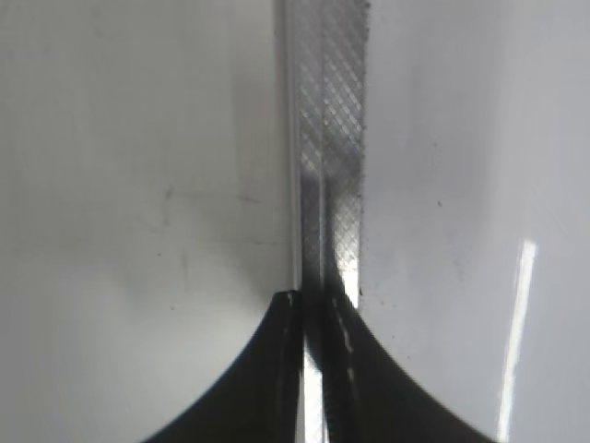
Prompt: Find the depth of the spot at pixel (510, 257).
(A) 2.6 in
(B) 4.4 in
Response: B

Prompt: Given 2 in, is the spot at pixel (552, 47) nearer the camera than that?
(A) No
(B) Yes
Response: A

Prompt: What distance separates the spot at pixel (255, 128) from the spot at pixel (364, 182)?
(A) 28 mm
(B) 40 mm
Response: A

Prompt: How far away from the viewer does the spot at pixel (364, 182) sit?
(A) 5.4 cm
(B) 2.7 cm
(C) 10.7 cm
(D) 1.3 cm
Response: C

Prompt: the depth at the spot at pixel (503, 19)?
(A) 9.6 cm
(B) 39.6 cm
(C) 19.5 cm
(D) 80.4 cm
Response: A

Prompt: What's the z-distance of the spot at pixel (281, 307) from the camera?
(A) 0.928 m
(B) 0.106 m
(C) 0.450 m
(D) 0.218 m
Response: B

